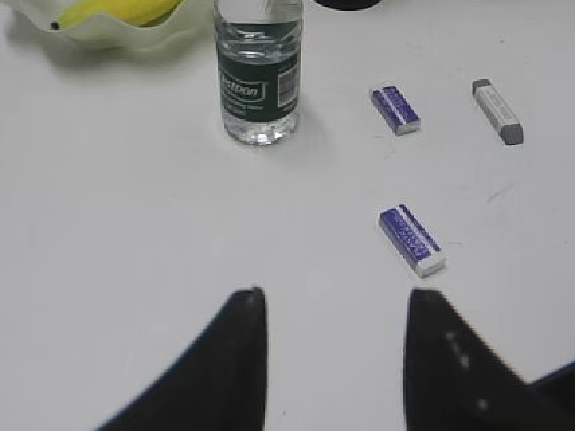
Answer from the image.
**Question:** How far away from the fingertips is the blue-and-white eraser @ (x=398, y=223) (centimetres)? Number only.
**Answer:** 31.5

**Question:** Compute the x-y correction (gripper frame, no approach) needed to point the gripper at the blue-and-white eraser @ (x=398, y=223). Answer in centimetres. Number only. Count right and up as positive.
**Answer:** [4.7, -12.1]

